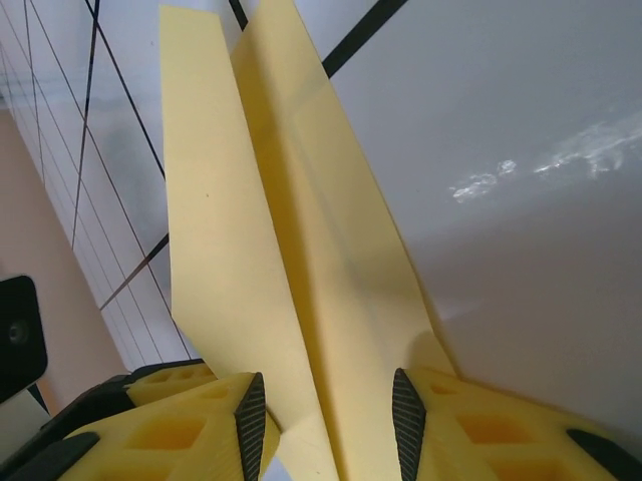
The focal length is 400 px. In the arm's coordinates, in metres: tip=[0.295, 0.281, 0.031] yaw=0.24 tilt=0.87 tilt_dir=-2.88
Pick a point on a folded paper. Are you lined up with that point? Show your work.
Folded paper: pixel (291, 251)
Where the gripper would land, going straight down: (382, 355)
Gap right in the image ≈ -0.036 m
Gap up in the image ≈ 0.017 m
Image right, in the arm's axes = (cos(yaw), sin(yaw)) = (cos(0.24), sin(0.24)) = (0.971, 0.238)
Image up, in the arm's axes = (-sin(yaw), cos(yaw)) = (-0.238, 0.971)
Move = gap right × image right + gap up × image up = -0.036 × (0.971, 0.238) + 0.017 × (-0.238, 0.971) = (-0.039, 0.008) m
Target = tip + move = (0.295, 0.281) + (-0.039, 0.008) = (0.256, 0.289) m
Length of the move = √((-0.039)² + 0.008²) = 0.040 m
Lined up (within 0.02 m)? 0.040 ≥ 0.02, so no
